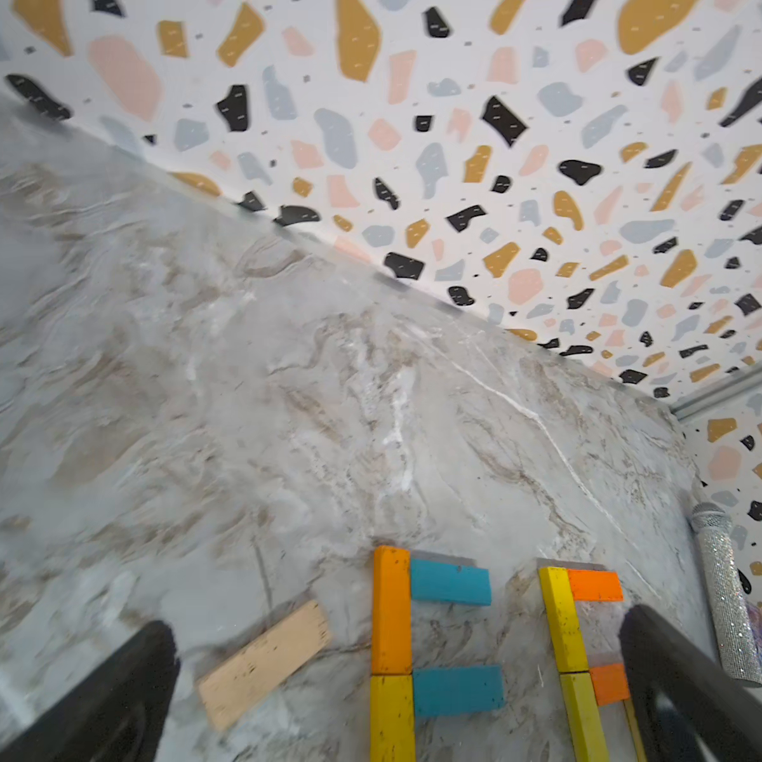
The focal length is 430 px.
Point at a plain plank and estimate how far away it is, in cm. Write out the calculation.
Location: (239, 684)
Opposite edges: (250, 643), (280, 683)
Apparent size = sqrt((280 - 250)^2 + (683 - 643)^2) = 50 px
Actual size: about 3.1 cm
Distance from the camera = focal length * actual size / apparent size = 430 * 3.1 / 50 = 26.7 cm
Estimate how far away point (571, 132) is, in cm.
43.6
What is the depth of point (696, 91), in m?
0.409
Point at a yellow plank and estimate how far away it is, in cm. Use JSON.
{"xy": [556, 585], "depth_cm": 44.5}
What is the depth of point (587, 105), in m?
0.416
